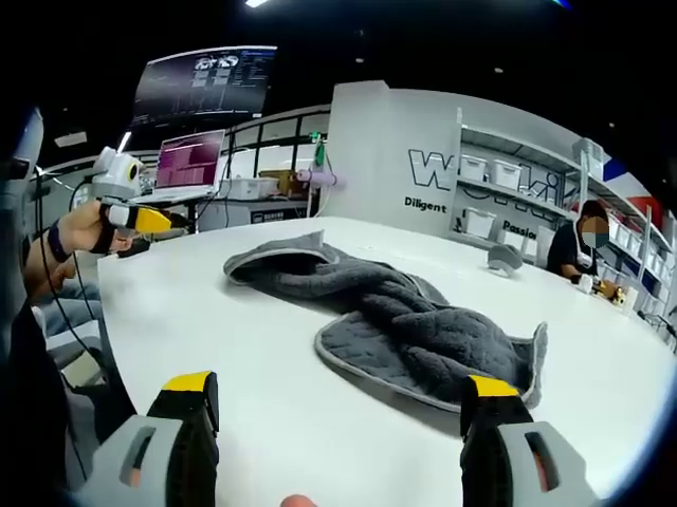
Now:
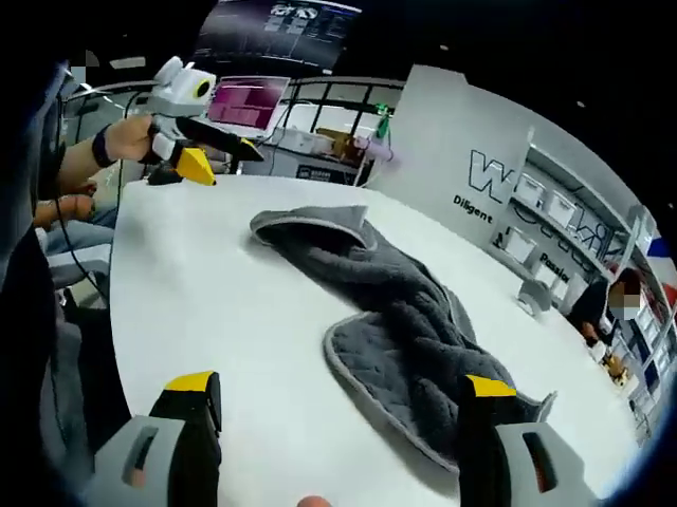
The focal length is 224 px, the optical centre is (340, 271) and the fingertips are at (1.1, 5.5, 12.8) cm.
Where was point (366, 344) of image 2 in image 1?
[353, 337]
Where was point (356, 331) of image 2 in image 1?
[340, 331]
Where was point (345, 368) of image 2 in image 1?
[338, 359]
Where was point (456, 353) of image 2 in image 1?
[431, 317]
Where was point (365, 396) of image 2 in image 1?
[364, 376]
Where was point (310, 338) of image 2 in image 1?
[300, 345]
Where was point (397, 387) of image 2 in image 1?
[392, 362]
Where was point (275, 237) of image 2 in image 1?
[248, 275]
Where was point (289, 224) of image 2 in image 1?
[257, 260]
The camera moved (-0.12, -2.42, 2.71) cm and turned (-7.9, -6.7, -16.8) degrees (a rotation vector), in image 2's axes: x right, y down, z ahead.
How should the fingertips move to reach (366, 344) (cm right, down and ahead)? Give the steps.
Same point in image 1: (353, 337)
Lens distortion: small
Corrected for the turn = (353, 337) rotated by (7.9, 6.7, 16.8) degrees = (364, 310)
Disparity in y = 310 − 344 = -34 px
Pixels from centre = 310 − 271 = 39 px
Depth = (focal length × move down − pixels from centre × move ahead) ÷ disparity = (224 × (-2.42) − 39 × 2.71) ÷ (-34) = (-542.08 − 105.69) ÷ (-34) = -647.77 ÷ (-34) = 19.1 cm
Right of the camera ≈ 2.3 cm
Down from the camera ≈ 6.5 cm
From the fingertips = (right, down, depth) − fingertips = (2.3, 6.5, 19.1) − (1.1, 5.5, 12.8) = (1.2, 1.0, 6.3) cm
Between the fingers? no
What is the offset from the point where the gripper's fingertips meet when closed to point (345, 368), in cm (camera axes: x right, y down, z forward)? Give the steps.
Same point in image 1: (338, 359)
Lens distortion: small
Corrected for the turn = (338, 359) rotated by (7.9, 6.7, 16.8) degrees = (344, 325)
Disparity in y = 325 − 368 = -43 px
Pixels from centre = 325 − 271 = 54 px
Depth = (focal length × move down − pixels from centre × move ahead) ÷ disparity = (224 × (-2.42) − 54 × 2.71) ÷ (-43) = (-542.08 − 146.34) ÷ (-43) = -688.42 ÷ (-43) = 16.0 cm
Right of the camera ≈ 0.4 cm
Down from the camera ≈ 7.4 cm
From the fingertips = (right, down, depth) − fingertips = (0.4, 7.4, 16.0) − (1.1, 5.5, 12.8) = (-0.7, 1.9, 3.2) cm
Between the fingers? no
